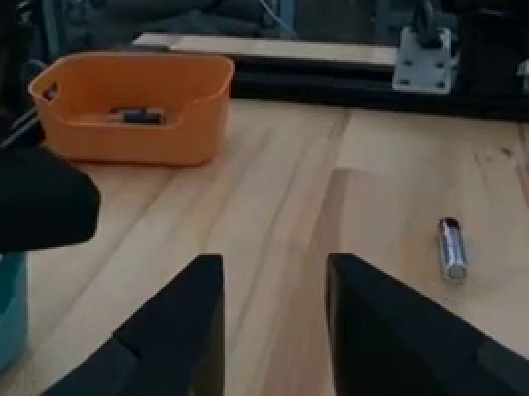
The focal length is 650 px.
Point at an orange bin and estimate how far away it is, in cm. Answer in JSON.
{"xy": [98, 84], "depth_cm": 57.1}
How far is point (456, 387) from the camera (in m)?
0.063
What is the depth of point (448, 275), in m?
0.368
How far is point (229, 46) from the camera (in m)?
0.742
